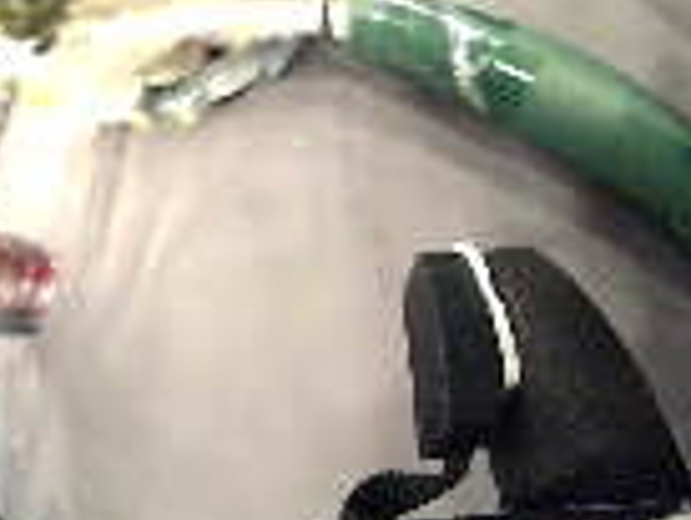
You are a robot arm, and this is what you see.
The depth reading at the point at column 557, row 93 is four inches.
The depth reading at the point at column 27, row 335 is ten inches.
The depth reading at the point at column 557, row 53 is four inches.
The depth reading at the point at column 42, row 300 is nine inches.
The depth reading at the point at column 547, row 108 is four inches.
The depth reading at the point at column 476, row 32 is four inches.
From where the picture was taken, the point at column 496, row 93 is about four inches away.
